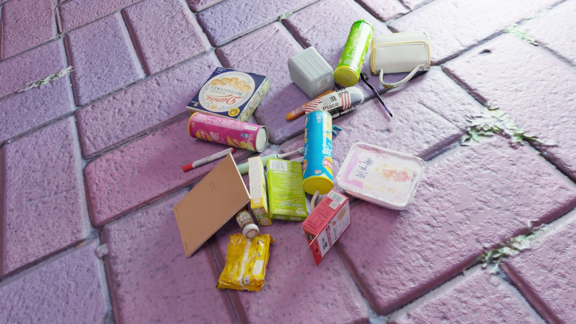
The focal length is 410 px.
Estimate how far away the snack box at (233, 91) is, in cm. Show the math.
Opposite edges: (186, 107), (269, 82)
Real size across the line of sight ≈ 25.2 cm
Size in the image = sqrt((269 - 186)^2 + (107 - 82)^2) = 87 px
Depth = focal length * real size / size in the image = 410 * 25.2 / 87 = 118.8 cm
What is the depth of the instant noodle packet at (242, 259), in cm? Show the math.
Opposite edges: (259, 234), (247, 290)
Real size across the line of sight ≈ 12.3 cm
Size in the image = sqrt((259 - 247)^2 + (290 - 234)^2) = 57 px
Depth = focal length * real size / size in the image = 410 * 12.3 / 57 = 88.5 cm
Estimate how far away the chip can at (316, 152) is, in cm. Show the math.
Opposite edges: (320, 110), (319, 194)
Real size across the line of sight ≈ 19.9 cm
Size in the image = sqrt((320 - 319)^2 + (194 - 110)^2) = 84 px
Depth = focal length * real size / size in the image = 410 * 19.9 / 84 = 97.1 cm
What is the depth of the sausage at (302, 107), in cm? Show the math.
Opposite edges: (285, 118), (333, 91)
Real size across the line of sight ≈ 15.1 cm
Size in the image = sqrt((333 - 285)^2 + (118 - 91)^2) = 55 px
Depth = focal length * real size / size in the image = 410 * 15.1 / 55 = 112.6 cm
